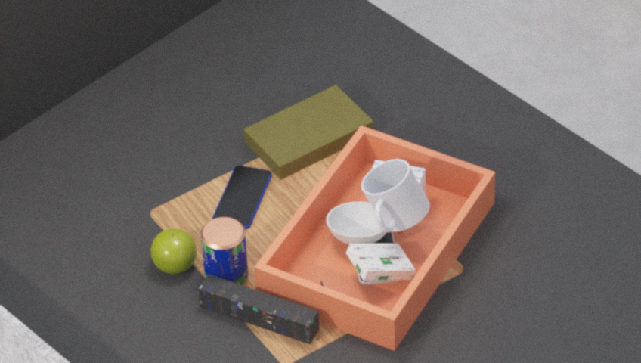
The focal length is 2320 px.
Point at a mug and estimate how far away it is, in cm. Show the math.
Pixel: (395, 196)
Endpoints: (379, 164), (410, 226)
Size in pixels = √((410 - 379)² + (226 - 164)²) = 69 px
Physical size ≈ 12.2 cm
Depth = focal length × physical size / size in pixels = 2320 × 12.2 / 69 = 410.2 cm
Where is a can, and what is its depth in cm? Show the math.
Pixel: (224, 249)
Endpoints: (221, 217), (226, 279)
Size in pixels = √((226 - 221)² + (279 - 217)²) = 62 px
Physical size ≈ 10.4 cm
Depth = focal length × physical size / size in pixels = 2320 × 10.4 / 62 = 389.2 cm
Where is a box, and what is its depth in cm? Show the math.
Pixel: (306, 131)
Endpoints: (258, 156), (358, 107)
Size in pixels = √((358 - 258)² + (156 - 107)²) = 111 px
Physical size ≈ 20.6 cm
Depth = focal length × physical size / size in pixels = 2320 × 20.6 / 111 = 430.6 cm
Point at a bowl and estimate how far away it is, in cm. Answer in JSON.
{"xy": [354, 223], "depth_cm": 398.5}
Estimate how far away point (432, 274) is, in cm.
385.1
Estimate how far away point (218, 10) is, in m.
4.42
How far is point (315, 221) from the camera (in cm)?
398.6
